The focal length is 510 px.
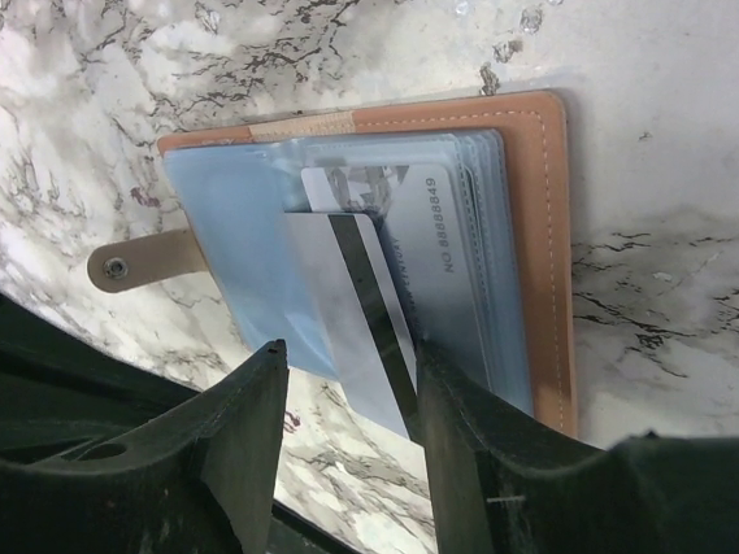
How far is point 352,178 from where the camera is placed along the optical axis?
0.136m

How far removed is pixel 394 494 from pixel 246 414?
0.156m

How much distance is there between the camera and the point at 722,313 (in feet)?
0.356

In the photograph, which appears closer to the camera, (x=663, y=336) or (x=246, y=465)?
(x=246, y=465)

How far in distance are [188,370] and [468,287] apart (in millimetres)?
241

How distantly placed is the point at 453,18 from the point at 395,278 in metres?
0.066

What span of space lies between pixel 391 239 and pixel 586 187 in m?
0.049

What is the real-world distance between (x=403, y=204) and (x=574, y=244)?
0.043 m

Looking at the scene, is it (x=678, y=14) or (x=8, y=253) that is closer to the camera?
(x=678, y=14)

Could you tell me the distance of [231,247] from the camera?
0.653ft

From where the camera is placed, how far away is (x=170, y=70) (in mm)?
187

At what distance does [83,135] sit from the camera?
0.836 ft

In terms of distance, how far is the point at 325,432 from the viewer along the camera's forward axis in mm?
245

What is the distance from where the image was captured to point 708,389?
0.387 feet

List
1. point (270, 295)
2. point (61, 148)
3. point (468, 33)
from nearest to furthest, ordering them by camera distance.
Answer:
point (468, 33) < point (270, 295) < point (61, 148)

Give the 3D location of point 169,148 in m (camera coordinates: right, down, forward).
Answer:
(-0.082, -0.053, 0.209)

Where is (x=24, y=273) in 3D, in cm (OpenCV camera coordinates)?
(-31.3, -0.3, 45.7)

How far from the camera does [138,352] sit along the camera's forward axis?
361mm

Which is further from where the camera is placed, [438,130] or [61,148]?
[61,148]

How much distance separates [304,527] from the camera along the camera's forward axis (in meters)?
0.328

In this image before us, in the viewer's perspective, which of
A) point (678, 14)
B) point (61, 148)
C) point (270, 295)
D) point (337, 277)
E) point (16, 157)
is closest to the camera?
point (678, 14)

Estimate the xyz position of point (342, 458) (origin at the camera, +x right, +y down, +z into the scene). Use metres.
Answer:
(-0.013, 0.089, 0.247)

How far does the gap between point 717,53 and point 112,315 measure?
36.9 centimetres
